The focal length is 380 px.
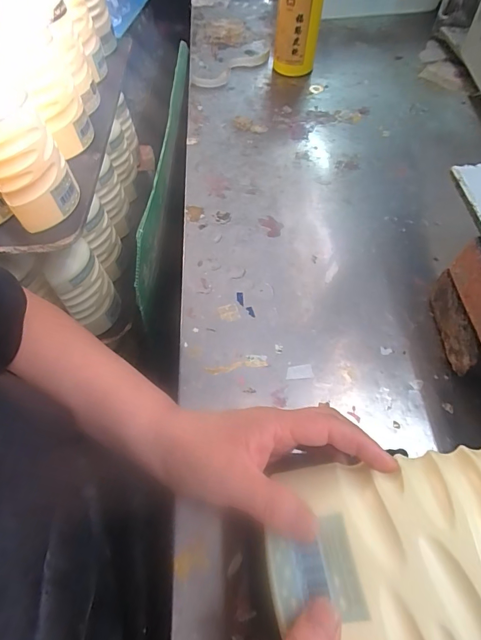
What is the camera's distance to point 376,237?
518mm

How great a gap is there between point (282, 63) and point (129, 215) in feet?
1.470

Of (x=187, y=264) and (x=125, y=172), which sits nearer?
(x=187, y=264)

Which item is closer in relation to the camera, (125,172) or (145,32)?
(125,172)

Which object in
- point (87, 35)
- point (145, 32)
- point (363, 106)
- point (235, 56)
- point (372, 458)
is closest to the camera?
point (372, 458)

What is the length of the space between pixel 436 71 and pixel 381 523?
849 mm

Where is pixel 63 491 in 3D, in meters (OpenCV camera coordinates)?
(-0.114, 0.109, 0.247)

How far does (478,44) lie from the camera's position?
650 millimetres

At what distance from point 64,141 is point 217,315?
36.3cm

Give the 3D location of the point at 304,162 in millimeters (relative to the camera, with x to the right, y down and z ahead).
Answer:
(103, -256, 600)

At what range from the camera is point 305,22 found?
618 millimetres

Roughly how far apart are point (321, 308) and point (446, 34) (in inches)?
28.74

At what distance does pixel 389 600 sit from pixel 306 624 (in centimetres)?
4.3

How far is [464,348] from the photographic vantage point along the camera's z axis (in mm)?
397

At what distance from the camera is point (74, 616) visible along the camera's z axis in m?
0.222

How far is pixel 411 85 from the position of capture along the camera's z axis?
0.709 metres

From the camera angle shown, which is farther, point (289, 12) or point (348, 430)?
point (289, 12)

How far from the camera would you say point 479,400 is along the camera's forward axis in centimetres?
39.7

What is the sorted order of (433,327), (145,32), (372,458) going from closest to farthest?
(372,458), (433,327), (145,32)

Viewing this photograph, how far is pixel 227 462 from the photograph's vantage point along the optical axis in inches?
9.71

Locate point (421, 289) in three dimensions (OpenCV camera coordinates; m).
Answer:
(0.214, -0.038, 0.465)

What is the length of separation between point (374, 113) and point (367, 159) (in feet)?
0.422

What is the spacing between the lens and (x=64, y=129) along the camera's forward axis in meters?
0.522
